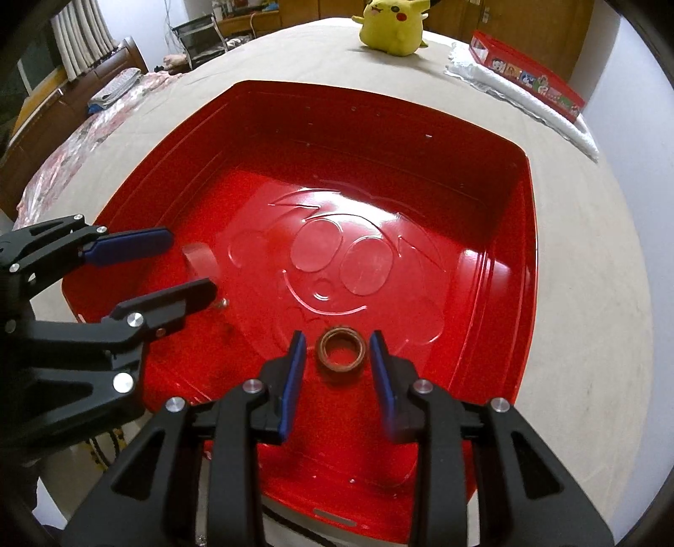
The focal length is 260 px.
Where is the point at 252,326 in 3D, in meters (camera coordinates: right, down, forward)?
(-0.053, 0.032, 0.154)

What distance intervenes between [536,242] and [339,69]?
15.31 inches

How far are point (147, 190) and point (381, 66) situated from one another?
399 mm

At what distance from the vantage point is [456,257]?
17.1cm

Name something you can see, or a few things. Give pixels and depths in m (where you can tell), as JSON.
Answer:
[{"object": "black cord", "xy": [101, 455]}, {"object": "floral bedcover", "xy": [63, 168]}, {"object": "thin silver bangle", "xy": [198, 257]}, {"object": "small copper ring", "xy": [341, 337]}, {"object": "red tray", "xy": [379, 126], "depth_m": 0.174}]

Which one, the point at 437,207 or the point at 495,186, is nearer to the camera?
the point at 495,186

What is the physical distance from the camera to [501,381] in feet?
0.280

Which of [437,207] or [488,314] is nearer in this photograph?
[488,314]

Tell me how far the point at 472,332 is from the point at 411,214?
9.6cm

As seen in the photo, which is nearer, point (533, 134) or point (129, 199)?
point (129, 199)

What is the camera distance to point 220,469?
42mm

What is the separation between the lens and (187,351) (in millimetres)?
146

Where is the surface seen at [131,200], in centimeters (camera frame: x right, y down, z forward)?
(-15.1, -5.4, 13.7)

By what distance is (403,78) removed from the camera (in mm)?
301

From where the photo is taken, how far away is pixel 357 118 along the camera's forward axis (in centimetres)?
17.4

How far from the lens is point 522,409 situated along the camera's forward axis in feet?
0.408

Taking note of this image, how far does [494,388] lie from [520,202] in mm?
113

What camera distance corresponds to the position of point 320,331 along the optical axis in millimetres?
152
